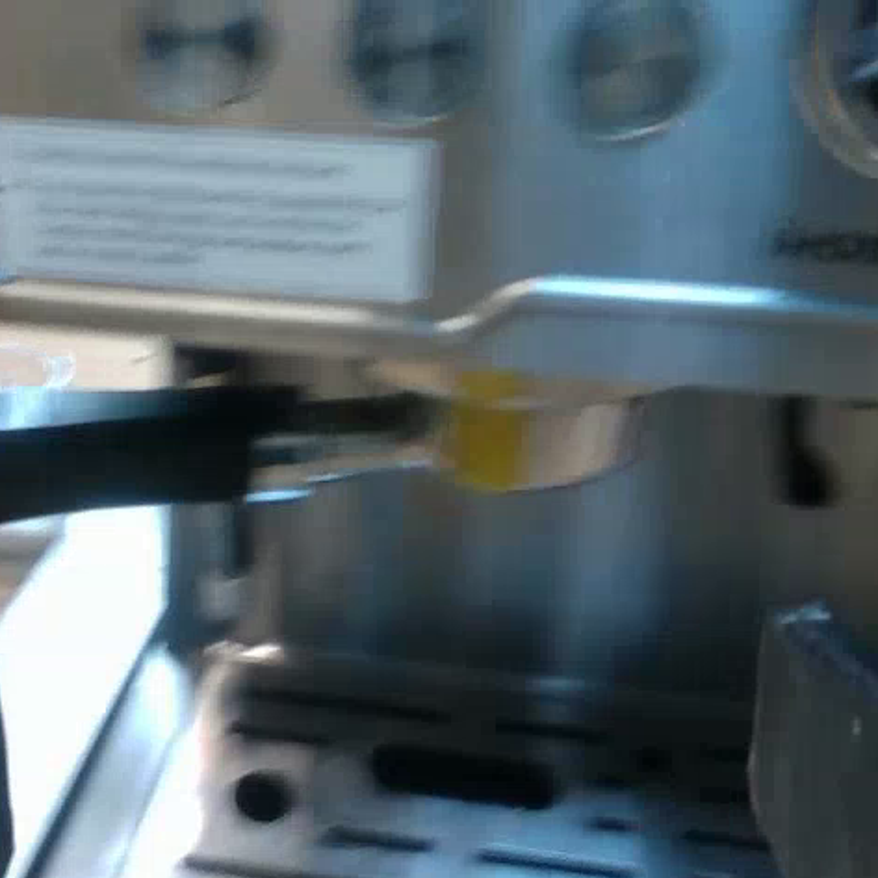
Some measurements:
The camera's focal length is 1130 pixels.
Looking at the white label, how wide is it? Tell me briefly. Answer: About 26 millimeters, judging by the image.
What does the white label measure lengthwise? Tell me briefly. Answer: Around 68 millimeters, longest side.
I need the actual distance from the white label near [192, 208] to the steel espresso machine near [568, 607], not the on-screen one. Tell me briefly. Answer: Around 209 millimeters, point to point.
